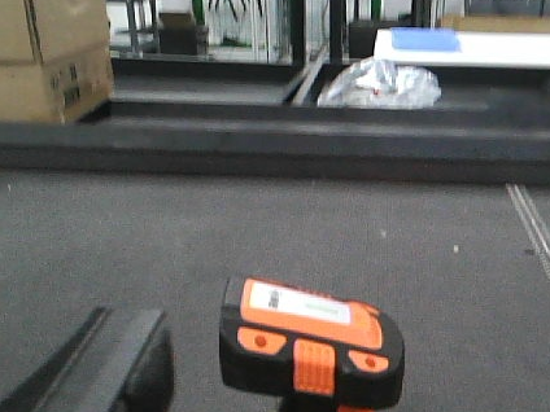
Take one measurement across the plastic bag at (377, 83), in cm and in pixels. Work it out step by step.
True span ~ 27.9 cm
Endpoints: (334, 82), (438, 85)
Apparent span = sqrt((438 - 334)**2 + (85 - 82)**2) = 104 px
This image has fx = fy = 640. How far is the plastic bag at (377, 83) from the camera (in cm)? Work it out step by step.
Depth = focal length * true span / apparent span = 640 * 27.9 / 104 = 171.7 cm
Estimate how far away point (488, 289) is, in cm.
69.6
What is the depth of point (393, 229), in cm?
82.4
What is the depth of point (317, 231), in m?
0.818
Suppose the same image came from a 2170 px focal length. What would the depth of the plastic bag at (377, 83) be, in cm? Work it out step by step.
Depth = focal length * true span / apparent span = 2170 * 27.9 / 104 = 582.1 cm
